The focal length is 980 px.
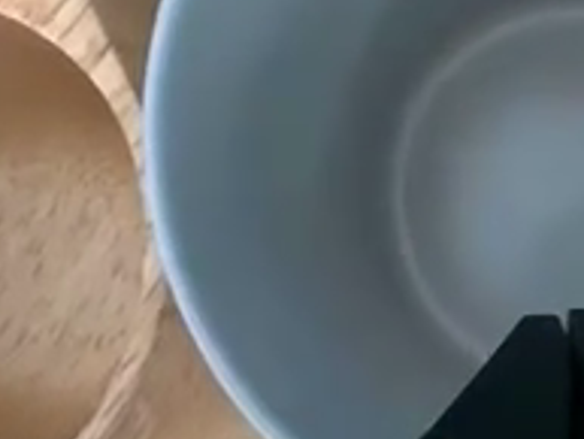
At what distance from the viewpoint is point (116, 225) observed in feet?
0.673

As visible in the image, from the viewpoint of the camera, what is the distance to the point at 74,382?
0.646 ft

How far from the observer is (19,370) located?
199 millimetres

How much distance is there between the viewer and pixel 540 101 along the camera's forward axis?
0.142 m

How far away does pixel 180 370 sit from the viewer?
16.1 centimetres

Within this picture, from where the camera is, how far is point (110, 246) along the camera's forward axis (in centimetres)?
20.6

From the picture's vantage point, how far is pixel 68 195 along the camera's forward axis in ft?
0.672

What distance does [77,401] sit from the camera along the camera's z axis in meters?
0.193

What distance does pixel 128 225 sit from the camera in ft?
0.672
